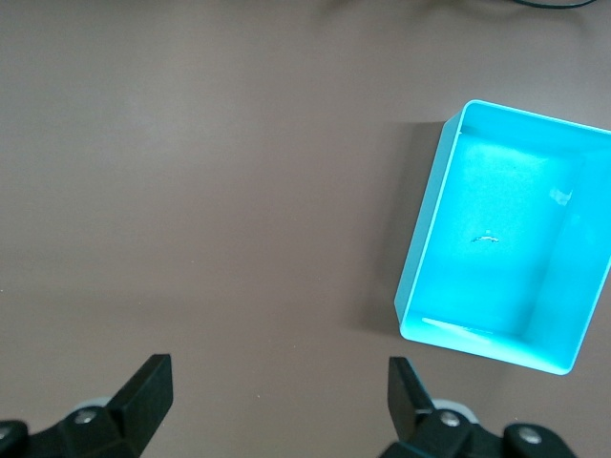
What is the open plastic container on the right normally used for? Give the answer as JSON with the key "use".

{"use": "holding or storing things"}

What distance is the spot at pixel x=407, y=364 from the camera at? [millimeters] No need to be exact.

Around 136 mm.

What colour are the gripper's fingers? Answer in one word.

Black

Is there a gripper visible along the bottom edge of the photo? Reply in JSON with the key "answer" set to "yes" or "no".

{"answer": "yes"}

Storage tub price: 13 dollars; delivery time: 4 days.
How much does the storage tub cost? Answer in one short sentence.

The storage tub costs 13 dollars.

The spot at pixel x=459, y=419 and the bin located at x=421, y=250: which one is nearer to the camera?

The spot at pixel x=459, y=419.

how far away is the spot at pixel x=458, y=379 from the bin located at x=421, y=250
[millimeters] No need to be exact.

Around 272 mm.

